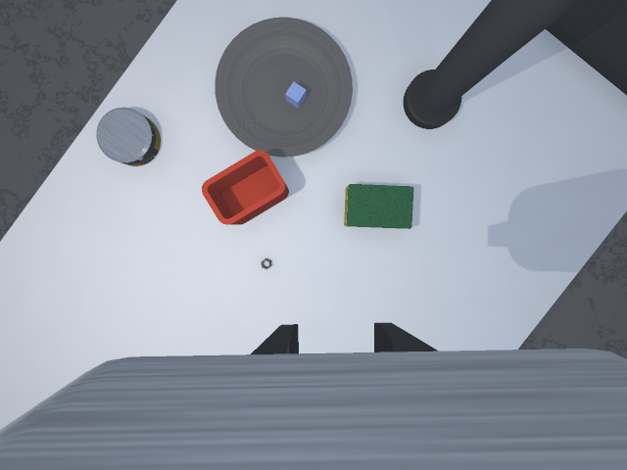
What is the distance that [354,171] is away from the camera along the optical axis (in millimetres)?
466

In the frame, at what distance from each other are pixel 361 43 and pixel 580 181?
1.444 feet

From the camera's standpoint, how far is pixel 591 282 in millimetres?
1121

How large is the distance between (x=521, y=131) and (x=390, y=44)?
0.874 ft

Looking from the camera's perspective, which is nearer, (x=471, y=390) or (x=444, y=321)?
(x=471, y=390)

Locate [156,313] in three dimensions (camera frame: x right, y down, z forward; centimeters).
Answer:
(-26.8, 13.5, 46.9)

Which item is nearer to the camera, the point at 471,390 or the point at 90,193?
the point at 471,390

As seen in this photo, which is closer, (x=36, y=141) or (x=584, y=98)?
(x=584, y=98)

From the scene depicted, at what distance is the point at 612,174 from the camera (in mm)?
472

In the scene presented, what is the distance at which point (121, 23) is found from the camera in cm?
106.1

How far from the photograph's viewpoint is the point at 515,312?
478mm

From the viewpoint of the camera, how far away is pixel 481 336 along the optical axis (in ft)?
1.569

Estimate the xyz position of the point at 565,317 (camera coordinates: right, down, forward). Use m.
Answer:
(1.031, 0.338, 1.124)

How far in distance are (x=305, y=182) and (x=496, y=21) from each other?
300 millimetres

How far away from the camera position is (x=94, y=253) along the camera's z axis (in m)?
0.464

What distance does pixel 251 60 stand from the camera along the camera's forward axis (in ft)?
1.473

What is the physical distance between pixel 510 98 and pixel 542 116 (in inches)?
2.43
